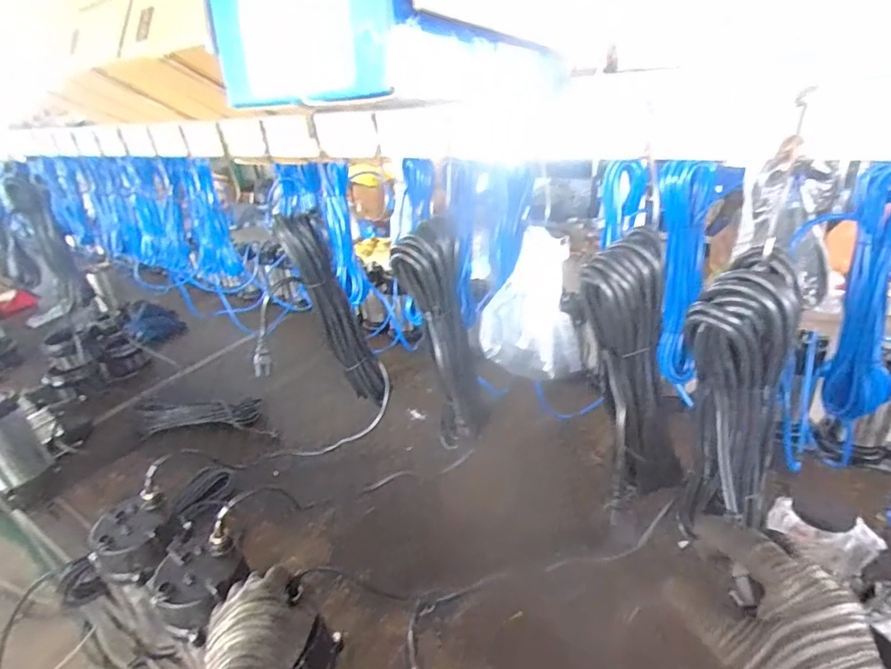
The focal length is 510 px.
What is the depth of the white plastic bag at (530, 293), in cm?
58.8
